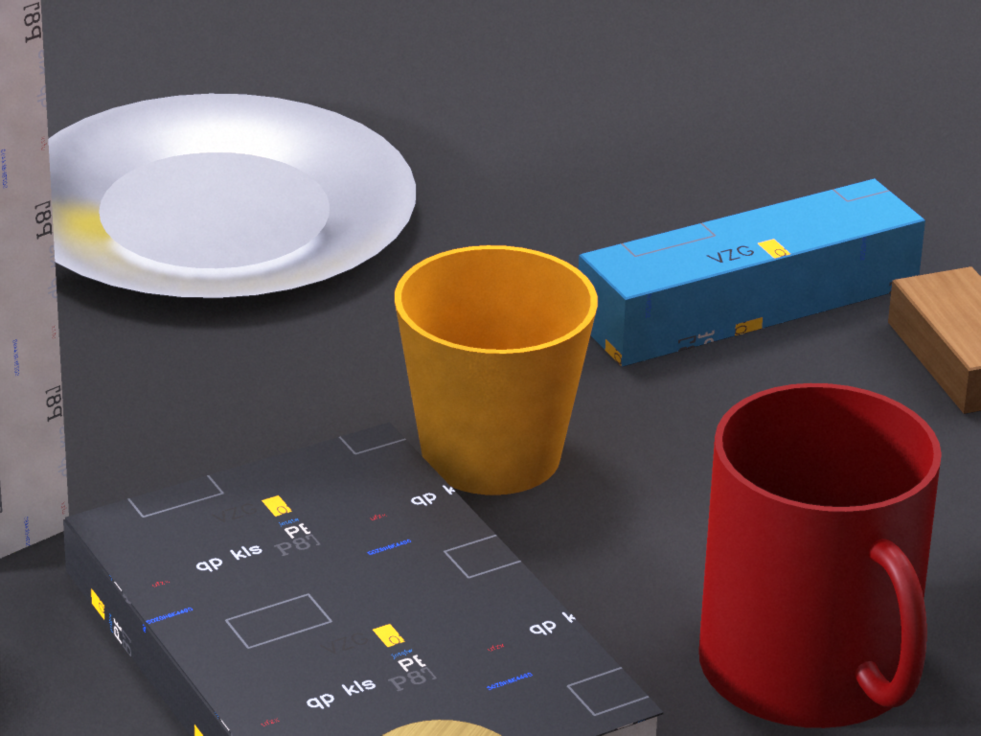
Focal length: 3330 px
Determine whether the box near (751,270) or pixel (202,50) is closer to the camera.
The box near (751,270)
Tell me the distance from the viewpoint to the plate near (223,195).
1.70 metres
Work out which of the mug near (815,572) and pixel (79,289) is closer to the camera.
The mug near (815,572)
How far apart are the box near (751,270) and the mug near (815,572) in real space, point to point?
0.30 metres
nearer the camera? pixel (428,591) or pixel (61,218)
Pixel (428,591)
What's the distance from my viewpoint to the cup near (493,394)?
1.45 metres
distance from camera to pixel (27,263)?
1.38 metres
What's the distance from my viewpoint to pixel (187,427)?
1.53 metres
